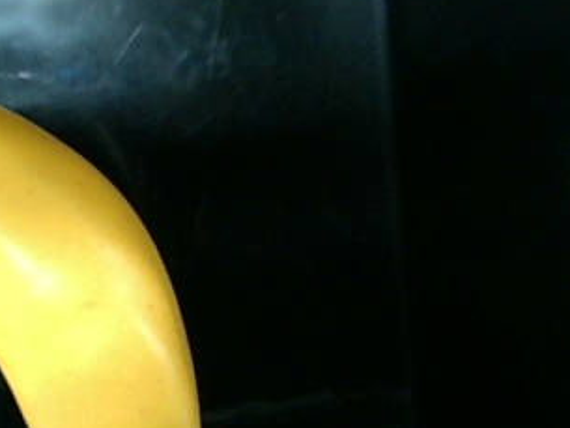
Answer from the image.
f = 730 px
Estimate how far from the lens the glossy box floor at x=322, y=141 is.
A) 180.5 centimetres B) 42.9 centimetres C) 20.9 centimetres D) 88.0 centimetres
C
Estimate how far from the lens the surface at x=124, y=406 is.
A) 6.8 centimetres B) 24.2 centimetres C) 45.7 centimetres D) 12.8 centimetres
D
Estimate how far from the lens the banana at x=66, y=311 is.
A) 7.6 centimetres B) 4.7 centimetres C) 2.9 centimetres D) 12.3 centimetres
D
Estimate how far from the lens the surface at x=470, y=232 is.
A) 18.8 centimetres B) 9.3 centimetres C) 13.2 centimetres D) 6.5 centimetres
A
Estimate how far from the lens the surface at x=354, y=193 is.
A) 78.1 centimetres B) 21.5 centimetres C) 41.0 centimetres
B
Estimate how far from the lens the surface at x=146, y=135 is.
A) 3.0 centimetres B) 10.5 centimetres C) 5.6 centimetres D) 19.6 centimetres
D
